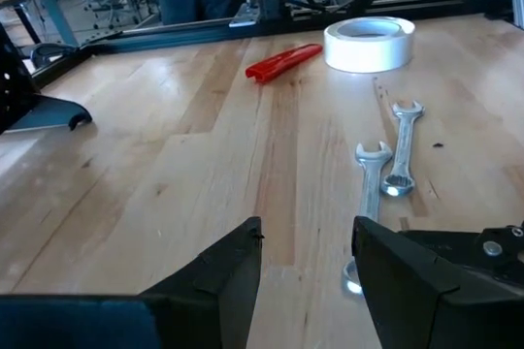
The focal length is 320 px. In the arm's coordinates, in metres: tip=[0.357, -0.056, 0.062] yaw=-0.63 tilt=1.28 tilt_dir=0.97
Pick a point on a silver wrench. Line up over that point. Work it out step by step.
Silver wrench: at (373, 160)
Going straight down, the gripper lands at: (321, 333)
Gap right in the picture ≈ 0.053 m
Gap up in the picture ≈ 0.130 m
Picture right, in the arm's axes = (cos(yaw), sin(yaw)) = (cos(-0.63), sin(-0.63)) = (0.808, -0.589)
Picture up, in the arm's axes = (-sin(yaw), cos(yaw)) = (0.589, 0.808)
Move = gap right × picture right + gap up × picture up = 0.053 × (0.808, -0.589) + 0.130 × (0.589, 0.808) = (0.119, 0.074) m
Goal = tip + move = (0.357, -0.056) + (0.119, 0.074) = (0.476, 0.018) m
Distance to move = √(0.119² + 0.074²) = 0.140 m
Lined up already (within 0.02 m)? 0.140 ≥ 0.02, so no
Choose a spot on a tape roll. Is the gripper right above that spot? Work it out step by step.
Tape roll: at (369, 42)
Going straight down, the gripper lands at: (321, 333)
Gap right in the picture ≈ 0.089 m
Gap up in the picture ≈ 0.311 m
Picture right, in the arm's axes = (cos(yaw), sin(yaw)) = (cos(-0.63), sin(-0.63)) = (0.808, -0.589)
Picture up, in the arm's axes = (-sin(yaw), cos(yaw)) = (0.589, 0.808)
Move = gap right × picture right + gap up × picture up = 0.089 × (0.808, -0.589) + 0.311 × (0.589, 0.808) = (0.255, 0.199) m
Goal = tip + move = (0.357, -0.056) + (0.255, 0.199) = (0.612, 0.143) m
Distance to move = √(0.255² + 0.199²) = 0.323 m
Lined up (within 0.02 m)? 0.323 ≥ 0.02, so no
